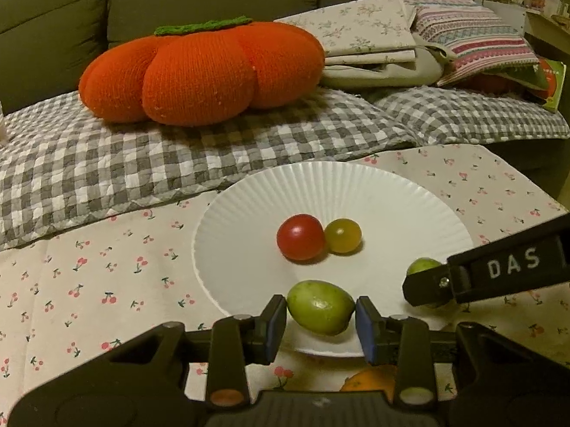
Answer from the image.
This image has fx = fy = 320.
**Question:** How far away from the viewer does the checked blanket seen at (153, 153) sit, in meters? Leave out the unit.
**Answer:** 0.313

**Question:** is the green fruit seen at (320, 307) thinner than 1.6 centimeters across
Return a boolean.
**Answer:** False

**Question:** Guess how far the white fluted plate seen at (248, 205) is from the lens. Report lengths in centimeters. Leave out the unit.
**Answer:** 27.5

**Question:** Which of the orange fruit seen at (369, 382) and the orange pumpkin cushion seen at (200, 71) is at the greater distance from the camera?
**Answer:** orange pumpkin cushion

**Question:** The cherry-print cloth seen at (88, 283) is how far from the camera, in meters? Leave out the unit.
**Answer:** 0.226

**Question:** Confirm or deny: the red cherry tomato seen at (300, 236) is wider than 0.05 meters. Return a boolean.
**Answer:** False

